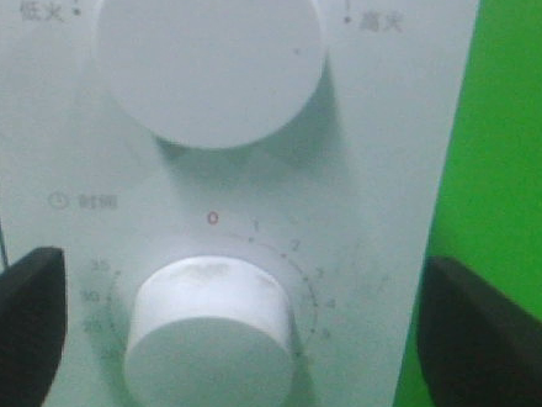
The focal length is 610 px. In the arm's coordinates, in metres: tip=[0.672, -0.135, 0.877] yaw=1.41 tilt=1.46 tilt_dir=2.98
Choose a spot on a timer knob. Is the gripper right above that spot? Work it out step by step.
Timer knob: pixel (211, 337)
Going straight down, the gripper lands at: (250, 294)
Offset right in the image ≈ -0.008 m
Offset up in the image ≈ -0.001 m
Image right, in the arm's axes = (cos(yaw), sin(yaw)) = (cos(1.41), sin(1.41)) = (0.160, 0.987)
Image up, in the arm's axes = (-sin(yaw), cos(yaw)) = (-0.987, 0.160)
Move = offset right · image right + offset up · image up = -0.008 · (0.160, 0.987) + (-0.001) · (-0.987, 0.160) = (0.000, -0.008) m
Goal = tip + move = (0.672, -0.135) + (0.000, -0.008) = (0.672, -0.143) m
Distance to move = √(0.000² + (-0.008)²) = 0.008 m
Lined up (within 0.02 m)? 0.008 < 0.02, so yes
